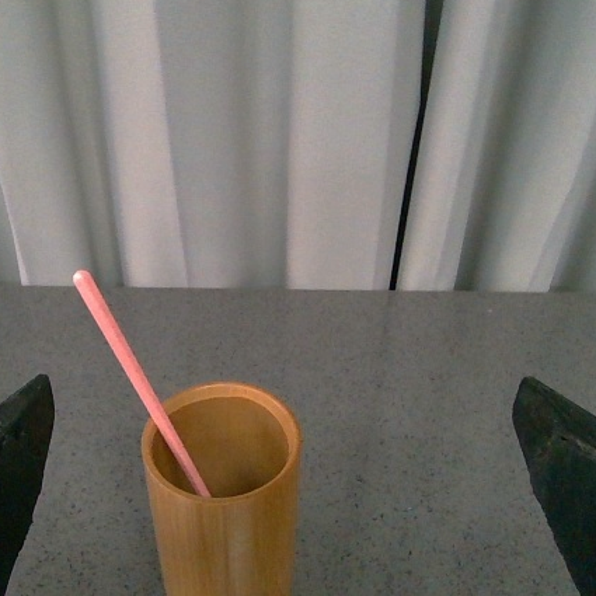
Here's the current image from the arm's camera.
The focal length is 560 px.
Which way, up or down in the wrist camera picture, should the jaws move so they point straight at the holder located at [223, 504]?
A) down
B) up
A)

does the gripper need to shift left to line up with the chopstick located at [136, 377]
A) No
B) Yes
B)

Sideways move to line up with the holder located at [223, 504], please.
Left 1.0 cm

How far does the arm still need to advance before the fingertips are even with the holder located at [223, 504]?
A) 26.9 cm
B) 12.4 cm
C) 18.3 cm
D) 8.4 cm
D)

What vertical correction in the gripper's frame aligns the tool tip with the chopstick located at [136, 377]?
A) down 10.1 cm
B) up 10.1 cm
A)

